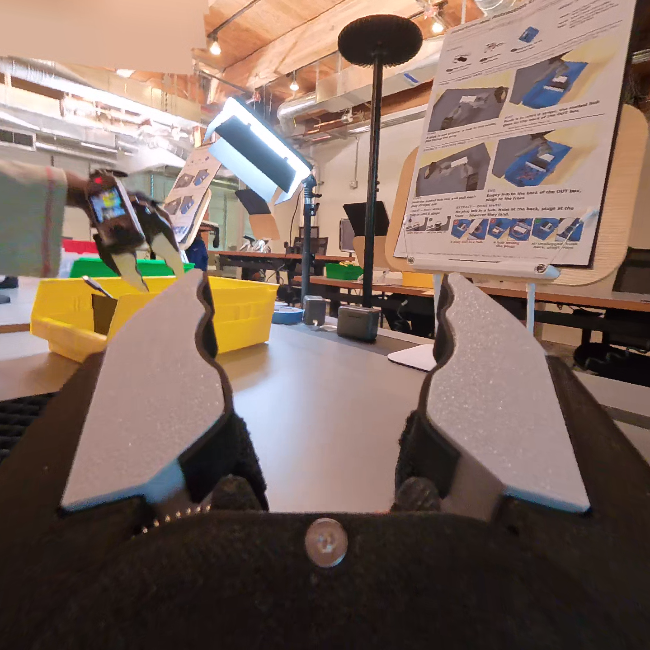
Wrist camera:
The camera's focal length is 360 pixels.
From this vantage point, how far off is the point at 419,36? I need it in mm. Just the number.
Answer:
1554
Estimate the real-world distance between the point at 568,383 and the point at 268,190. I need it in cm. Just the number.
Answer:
114.7
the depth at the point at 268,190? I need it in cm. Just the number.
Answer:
111.4
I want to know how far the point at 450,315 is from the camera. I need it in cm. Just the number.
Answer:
10.1
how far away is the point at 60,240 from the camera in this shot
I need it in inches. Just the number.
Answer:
16.0
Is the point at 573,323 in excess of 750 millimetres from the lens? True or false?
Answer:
True.
